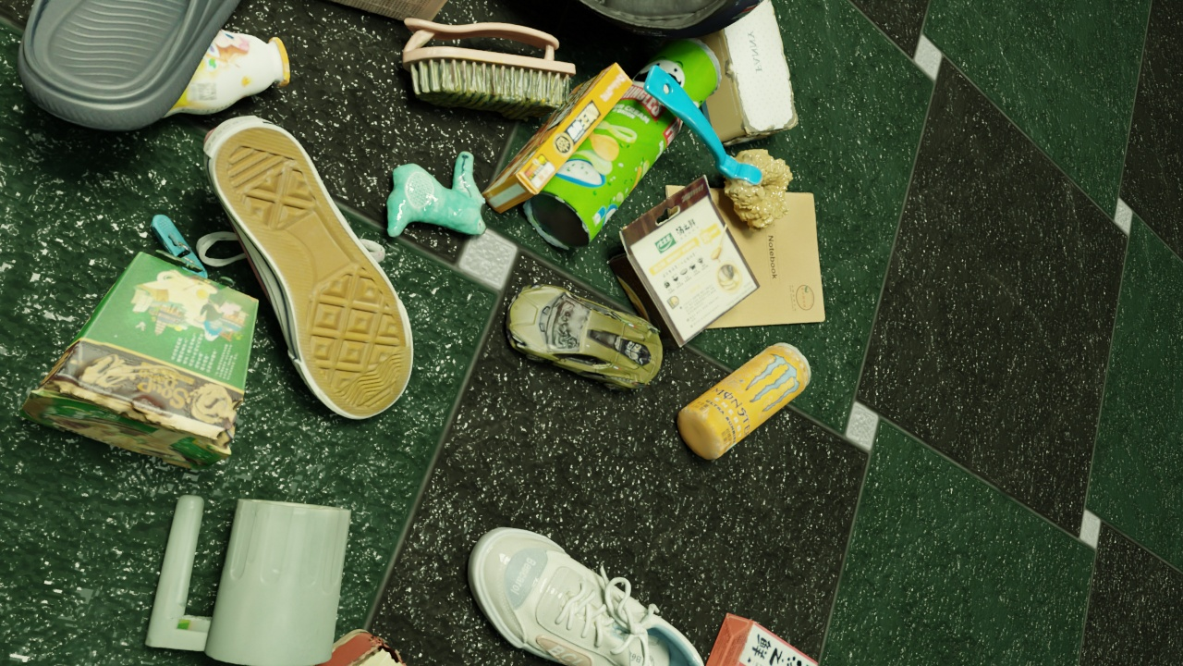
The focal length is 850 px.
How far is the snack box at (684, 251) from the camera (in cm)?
81.5
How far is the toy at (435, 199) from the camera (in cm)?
71.0
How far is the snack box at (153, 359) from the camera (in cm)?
55.8
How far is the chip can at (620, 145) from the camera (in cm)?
79.0
